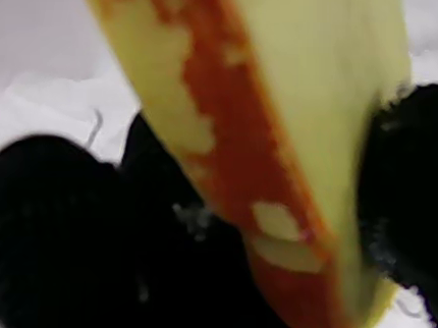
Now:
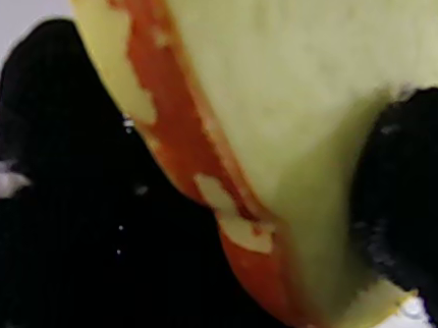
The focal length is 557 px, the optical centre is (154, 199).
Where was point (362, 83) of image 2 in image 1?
moved
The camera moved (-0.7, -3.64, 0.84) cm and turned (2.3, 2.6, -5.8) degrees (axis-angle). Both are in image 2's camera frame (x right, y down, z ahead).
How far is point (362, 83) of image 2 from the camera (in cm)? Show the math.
Match in image 1: it moved, so can't triangulate
Depth ≈ 7.7 cm
